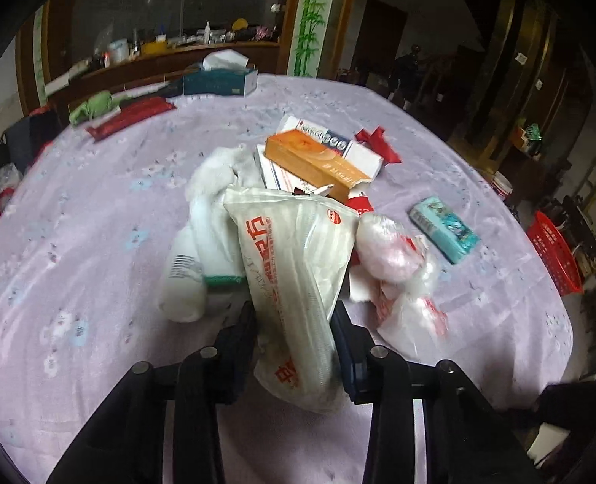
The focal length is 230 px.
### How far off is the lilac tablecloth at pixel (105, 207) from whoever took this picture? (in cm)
approximately 18.0 centimetres

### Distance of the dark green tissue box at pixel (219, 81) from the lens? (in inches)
approximately 14.8 inches

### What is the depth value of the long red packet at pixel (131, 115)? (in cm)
approximately 29.3 centimetres

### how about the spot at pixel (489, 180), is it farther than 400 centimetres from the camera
no

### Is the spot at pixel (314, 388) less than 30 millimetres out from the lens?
no

